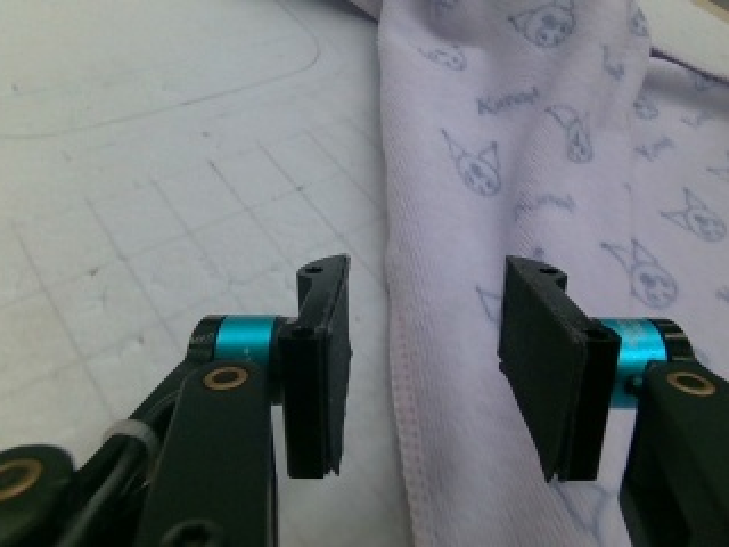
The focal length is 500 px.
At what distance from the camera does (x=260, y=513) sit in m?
0.049

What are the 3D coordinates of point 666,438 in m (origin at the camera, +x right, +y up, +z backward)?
(0.039, -0.021, -0.062)

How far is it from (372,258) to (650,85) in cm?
21.9

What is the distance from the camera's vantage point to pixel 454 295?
13.7cm

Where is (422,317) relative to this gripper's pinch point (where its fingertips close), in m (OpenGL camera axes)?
(0.002, -0.004, -0.015)

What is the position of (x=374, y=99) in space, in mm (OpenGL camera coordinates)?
(4, 74, -210)

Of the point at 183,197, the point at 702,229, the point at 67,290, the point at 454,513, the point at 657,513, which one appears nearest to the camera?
the point at 657,513

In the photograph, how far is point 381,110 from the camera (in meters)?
0.198

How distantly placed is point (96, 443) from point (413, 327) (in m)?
0.077

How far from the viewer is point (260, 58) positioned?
21.1cm

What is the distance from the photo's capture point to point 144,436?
66 mm

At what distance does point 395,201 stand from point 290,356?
0.101m

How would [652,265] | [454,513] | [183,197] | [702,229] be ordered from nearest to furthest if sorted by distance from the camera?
[454,513] → [183,197] → [652,265] → [702,229]

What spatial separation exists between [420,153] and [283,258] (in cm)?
6.4

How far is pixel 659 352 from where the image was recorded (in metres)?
0.077

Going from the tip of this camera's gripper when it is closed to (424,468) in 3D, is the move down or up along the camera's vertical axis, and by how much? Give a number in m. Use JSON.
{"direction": "down", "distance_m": 0.032}

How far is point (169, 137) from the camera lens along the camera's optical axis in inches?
6.75

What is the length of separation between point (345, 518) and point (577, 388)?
0.065 m

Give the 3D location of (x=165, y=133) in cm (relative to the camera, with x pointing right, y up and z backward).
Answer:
(-6.9, 4.8, -17.2)

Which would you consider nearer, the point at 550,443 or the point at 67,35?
the point at 550,443

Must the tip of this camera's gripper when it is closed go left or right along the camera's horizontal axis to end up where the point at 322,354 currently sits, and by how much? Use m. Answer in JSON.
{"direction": "left", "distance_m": 0.019}

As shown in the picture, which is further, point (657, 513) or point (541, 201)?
point (541, 201)

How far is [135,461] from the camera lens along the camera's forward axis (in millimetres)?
63

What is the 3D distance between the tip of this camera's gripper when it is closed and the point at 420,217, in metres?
0.054

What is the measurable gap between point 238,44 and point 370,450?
0.178m

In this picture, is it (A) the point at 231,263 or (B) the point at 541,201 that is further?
(B) the point at 541,201

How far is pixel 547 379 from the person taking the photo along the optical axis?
0.080 m
